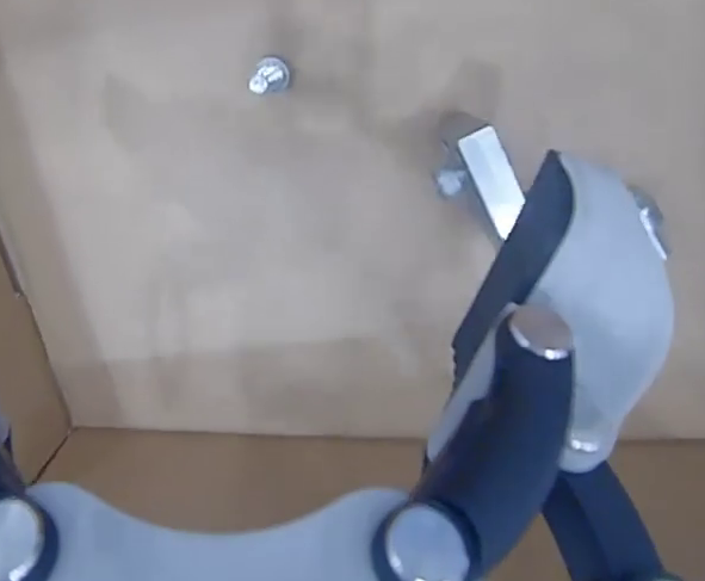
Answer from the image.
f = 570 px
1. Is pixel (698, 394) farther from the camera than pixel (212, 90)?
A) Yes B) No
A)
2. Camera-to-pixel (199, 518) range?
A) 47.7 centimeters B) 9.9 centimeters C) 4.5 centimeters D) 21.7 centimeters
D)
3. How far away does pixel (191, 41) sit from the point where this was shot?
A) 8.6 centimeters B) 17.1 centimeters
B)
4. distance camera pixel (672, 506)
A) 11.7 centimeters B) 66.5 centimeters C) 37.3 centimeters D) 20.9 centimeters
D)
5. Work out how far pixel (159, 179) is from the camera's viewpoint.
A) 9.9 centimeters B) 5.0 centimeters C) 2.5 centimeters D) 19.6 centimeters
D)
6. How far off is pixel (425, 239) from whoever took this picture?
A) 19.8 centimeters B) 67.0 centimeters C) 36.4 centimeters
A)
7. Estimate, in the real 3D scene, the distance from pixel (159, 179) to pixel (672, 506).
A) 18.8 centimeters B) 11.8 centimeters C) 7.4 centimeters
A)
